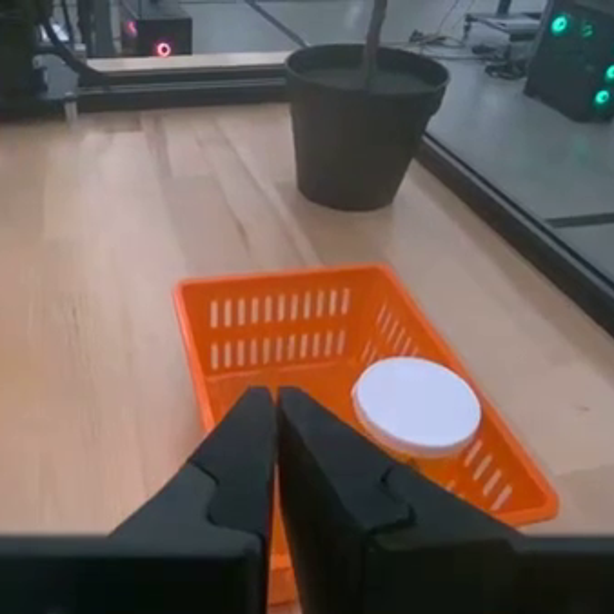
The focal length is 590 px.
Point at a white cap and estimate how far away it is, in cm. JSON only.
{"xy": [416, 406], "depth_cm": 22.0}
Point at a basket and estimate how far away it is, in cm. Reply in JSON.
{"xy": [297, 327], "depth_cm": 31.4}
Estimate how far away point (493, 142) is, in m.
2.76
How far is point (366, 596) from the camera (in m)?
0.06
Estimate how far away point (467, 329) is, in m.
0.35
